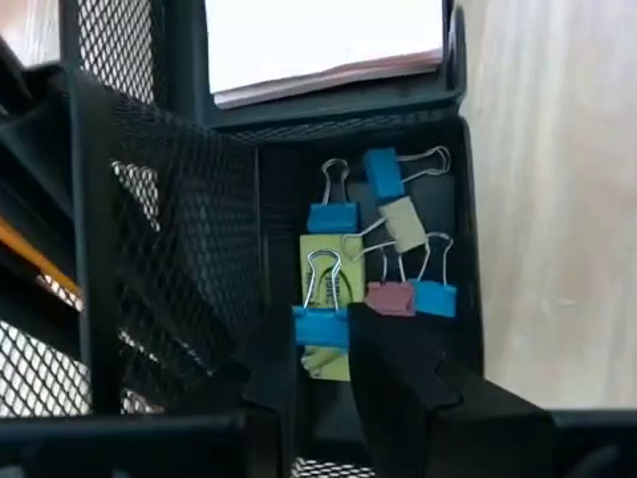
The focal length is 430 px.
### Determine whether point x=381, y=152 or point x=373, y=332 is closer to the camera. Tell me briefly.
Point x=373, y=332 is closer.

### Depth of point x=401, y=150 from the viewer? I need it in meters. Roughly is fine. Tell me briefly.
Roughly 0.14 meters.

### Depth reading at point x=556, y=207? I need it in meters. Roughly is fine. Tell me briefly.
Estimated at 0.13 meters.

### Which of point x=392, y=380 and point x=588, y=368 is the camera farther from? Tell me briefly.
Probably point x=588, y=368.

